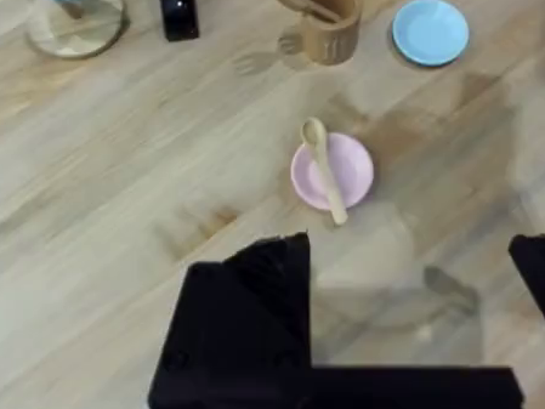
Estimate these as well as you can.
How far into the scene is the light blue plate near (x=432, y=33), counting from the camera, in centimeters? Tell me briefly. The depth is 46.1 centimetres.
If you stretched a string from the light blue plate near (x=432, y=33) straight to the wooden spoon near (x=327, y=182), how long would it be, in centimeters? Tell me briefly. They're about 20.6 centimetres apart.
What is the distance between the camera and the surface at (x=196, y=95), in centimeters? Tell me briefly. The depth is 46.6 centimetres.
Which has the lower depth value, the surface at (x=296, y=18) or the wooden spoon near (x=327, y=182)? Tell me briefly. The wooden spoon near (x=327, y=182), by the look of it.
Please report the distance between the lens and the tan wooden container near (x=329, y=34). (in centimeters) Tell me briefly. The camera is 41.9 centimetres from the tan wooden container near (x=329, y=34).
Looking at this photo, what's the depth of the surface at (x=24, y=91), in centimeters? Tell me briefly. Roughly 47.9 centimetres.
